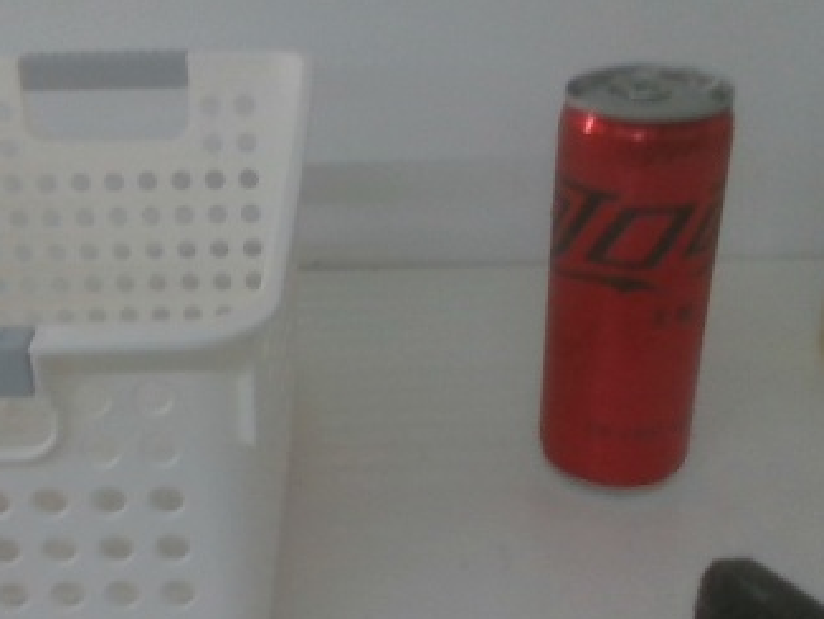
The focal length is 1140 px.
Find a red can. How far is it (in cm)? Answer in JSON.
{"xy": [647, 117], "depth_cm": 35.3}
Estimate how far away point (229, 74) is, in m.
0.487
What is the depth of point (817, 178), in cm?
61.2
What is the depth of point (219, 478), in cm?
27.8
